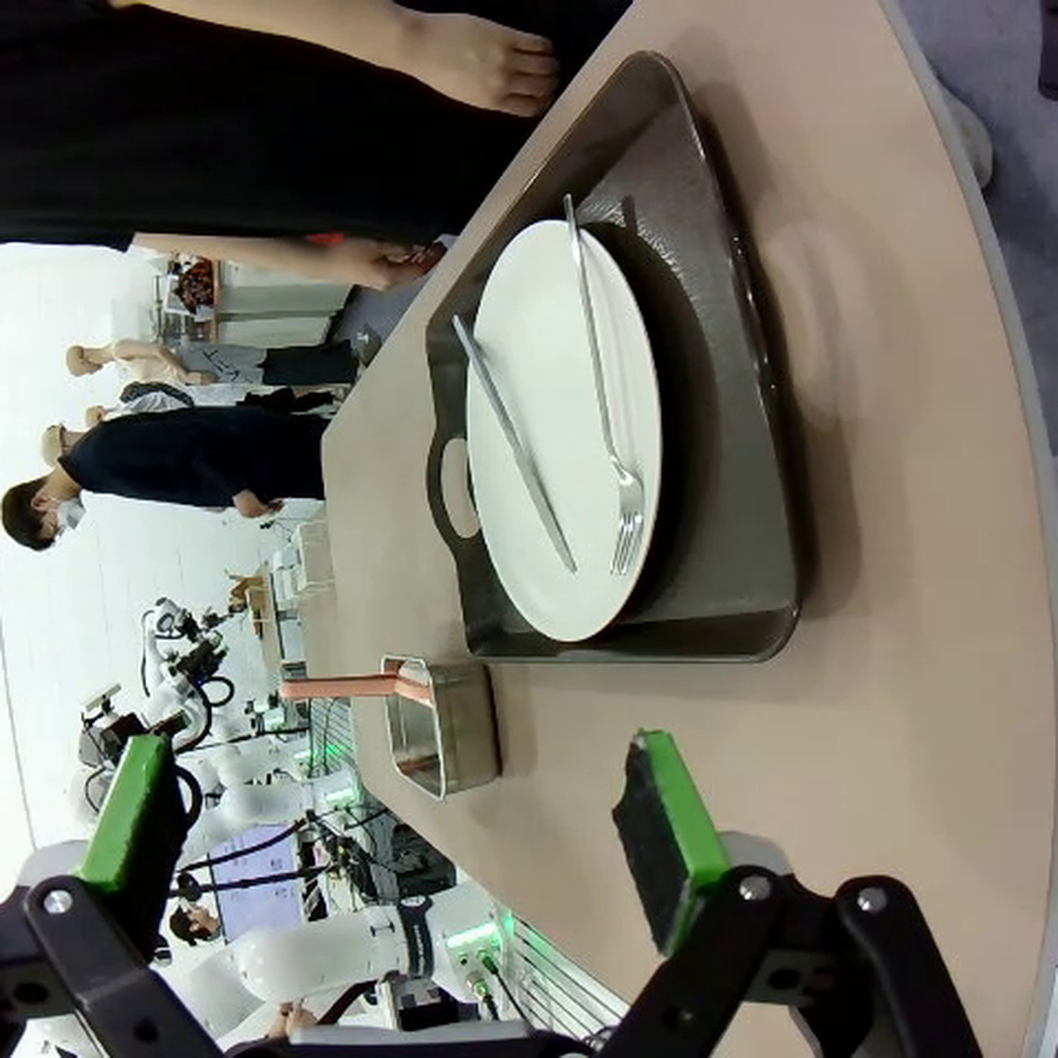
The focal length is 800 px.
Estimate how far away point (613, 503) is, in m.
0.44
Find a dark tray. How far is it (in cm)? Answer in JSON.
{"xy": [715, 596], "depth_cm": 37.6}
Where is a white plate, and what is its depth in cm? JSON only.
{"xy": [530, 329], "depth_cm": 51.2}
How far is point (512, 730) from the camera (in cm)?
65.1
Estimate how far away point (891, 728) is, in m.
0.27
